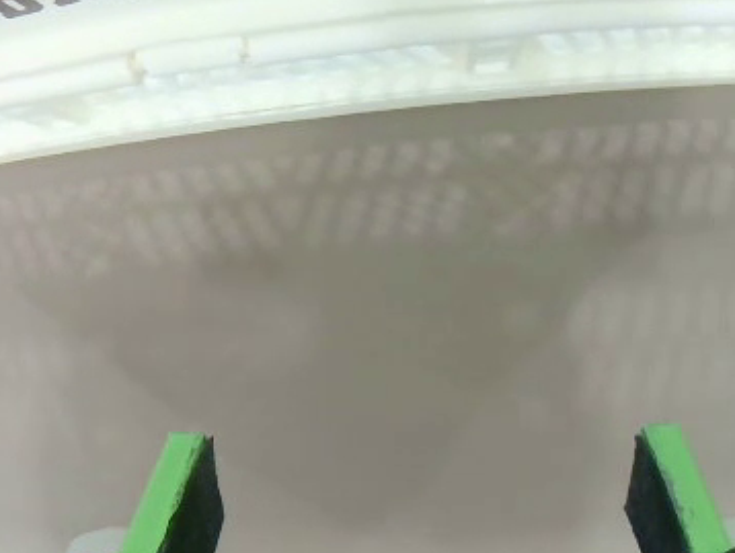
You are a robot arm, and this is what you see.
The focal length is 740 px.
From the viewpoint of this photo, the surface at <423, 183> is twenty-five centimetres away.
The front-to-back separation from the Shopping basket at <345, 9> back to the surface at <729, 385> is eight centimetres.
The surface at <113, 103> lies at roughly twenty-two centimetres from the camera.
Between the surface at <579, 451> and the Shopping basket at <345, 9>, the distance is seventeen centimetres.
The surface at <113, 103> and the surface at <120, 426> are twelve centimetres apart.
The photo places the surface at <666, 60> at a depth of twenty-two centimetres.
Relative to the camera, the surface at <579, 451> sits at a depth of twenty-five centimetres.
